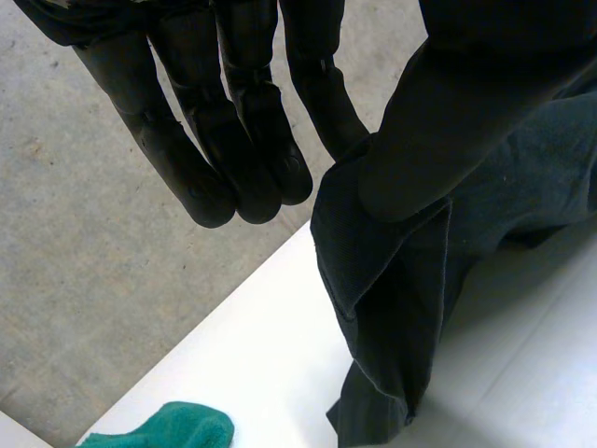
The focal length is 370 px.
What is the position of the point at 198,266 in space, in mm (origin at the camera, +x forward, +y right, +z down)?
(733, -202, 79)

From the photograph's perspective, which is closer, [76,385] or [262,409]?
[262,409]

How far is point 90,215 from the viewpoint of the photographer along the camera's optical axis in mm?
639

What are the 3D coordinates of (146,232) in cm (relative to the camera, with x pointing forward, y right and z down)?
(68.3, -28.5, 1.1)

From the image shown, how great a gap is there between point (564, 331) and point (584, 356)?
20 millimetres

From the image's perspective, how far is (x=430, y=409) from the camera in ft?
0.814

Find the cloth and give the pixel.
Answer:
[392,280]

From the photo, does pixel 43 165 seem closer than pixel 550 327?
No

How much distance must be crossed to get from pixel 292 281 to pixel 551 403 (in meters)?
0.423

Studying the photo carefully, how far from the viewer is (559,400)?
20.8 centimetres

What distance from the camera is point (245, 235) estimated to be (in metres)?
0.750

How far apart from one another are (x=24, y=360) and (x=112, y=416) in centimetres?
18.5

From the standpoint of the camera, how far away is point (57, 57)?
0.575m

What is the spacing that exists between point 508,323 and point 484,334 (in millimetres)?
19

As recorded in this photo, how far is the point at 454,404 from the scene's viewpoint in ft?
0.789

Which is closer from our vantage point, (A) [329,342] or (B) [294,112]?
(A) [329,342]

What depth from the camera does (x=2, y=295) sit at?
0.610m

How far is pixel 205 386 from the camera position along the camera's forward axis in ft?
1.695
